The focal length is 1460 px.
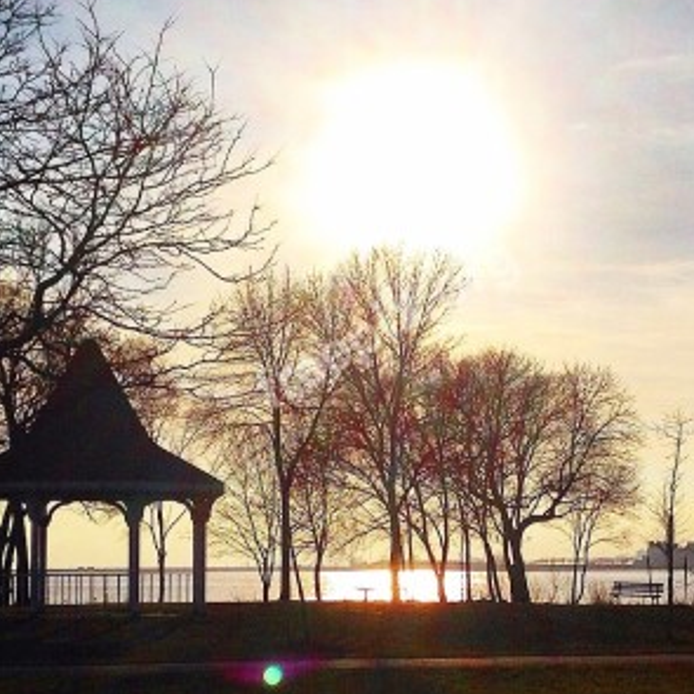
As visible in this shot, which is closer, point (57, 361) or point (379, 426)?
point (57, 361)

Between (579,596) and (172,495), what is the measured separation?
113 feet

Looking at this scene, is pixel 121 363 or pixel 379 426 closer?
pixel 121 363

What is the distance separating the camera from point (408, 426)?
55.0 metres

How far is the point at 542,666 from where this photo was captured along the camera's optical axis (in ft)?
73.2

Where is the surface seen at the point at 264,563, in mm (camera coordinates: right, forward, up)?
(-4333, 76915, -11439)

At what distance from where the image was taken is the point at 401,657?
24.4 metres

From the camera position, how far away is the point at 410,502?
58.1 metres

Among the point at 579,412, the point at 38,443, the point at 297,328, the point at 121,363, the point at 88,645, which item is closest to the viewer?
the point at 121,363

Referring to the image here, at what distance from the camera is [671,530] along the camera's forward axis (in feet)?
112

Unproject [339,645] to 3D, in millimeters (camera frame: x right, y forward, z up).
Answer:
(-128, 26227, -5409)

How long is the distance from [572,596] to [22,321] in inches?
1558

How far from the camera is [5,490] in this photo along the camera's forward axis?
30.4m

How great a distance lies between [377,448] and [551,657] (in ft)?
98.8

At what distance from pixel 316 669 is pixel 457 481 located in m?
36.1

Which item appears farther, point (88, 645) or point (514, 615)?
point (514, 615)

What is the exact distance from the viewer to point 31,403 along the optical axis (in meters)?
32.5

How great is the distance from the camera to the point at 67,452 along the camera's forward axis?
31.0 metres

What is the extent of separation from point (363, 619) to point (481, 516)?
29.6 meters

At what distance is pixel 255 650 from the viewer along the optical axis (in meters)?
25.4

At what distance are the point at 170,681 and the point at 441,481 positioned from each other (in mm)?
37584

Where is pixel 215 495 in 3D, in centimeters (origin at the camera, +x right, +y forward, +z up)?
(-277, 3084, -313)

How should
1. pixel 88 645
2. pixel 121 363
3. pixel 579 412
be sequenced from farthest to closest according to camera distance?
pixel 579 412 → pixel 88 645 → pixel 121 363
